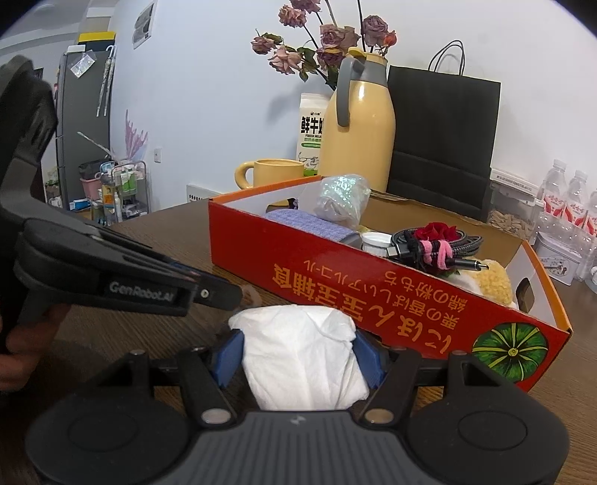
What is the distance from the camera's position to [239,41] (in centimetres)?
78.9

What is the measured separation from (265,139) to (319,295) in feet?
2.708

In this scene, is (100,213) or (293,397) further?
(100,213)

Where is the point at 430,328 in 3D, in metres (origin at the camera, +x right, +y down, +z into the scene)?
(0.092, 0.041, 0.175)

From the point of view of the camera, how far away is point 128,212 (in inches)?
62.55

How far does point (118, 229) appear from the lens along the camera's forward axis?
1.201 feet

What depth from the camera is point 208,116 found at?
40.19 inches

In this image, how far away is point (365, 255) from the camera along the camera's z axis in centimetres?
18.3

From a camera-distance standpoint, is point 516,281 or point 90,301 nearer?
point 90,301

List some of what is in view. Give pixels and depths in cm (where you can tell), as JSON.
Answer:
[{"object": "strap", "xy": [252, 293]}, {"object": "box", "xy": [373, 295], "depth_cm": 19.2}]

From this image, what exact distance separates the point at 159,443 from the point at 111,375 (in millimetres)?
37

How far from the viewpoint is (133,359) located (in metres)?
0.076

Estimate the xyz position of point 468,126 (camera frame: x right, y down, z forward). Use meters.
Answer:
(0.326, -0.276, 0.410)

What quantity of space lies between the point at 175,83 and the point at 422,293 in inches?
60.68

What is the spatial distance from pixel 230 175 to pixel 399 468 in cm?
113.4

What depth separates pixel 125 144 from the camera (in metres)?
1.701

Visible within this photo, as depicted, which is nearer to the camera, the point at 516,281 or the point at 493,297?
the point at 493,297

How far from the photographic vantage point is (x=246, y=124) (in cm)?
91.0
